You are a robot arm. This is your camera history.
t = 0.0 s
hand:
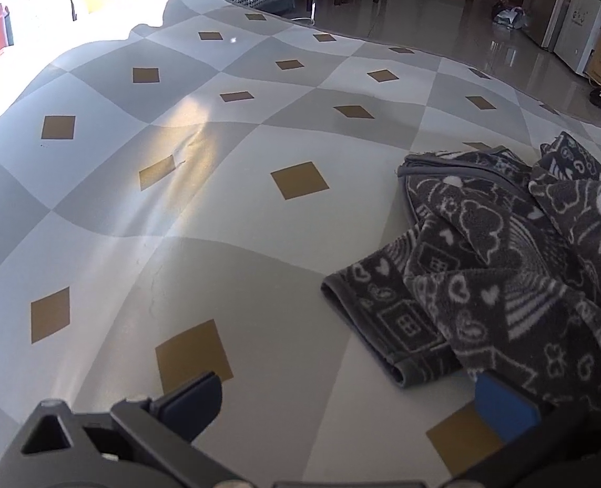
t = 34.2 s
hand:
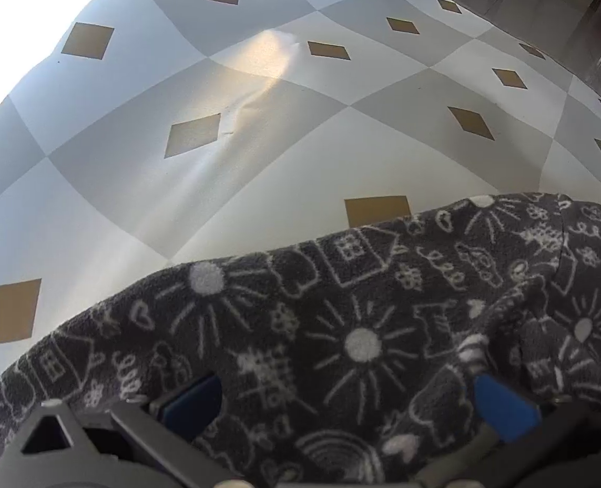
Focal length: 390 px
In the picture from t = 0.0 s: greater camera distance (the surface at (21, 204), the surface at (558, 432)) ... the surface at (21, 204)
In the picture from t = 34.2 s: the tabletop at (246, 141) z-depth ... 27.8 cm
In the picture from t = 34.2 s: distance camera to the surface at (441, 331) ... 17.3 cm
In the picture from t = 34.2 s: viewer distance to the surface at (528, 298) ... 17.5 cm
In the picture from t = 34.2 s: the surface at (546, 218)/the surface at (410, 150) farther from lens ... the surface at (410, 150)
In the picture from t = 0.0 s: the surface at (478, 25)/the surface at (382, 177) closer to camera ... the surface at (382, 177)
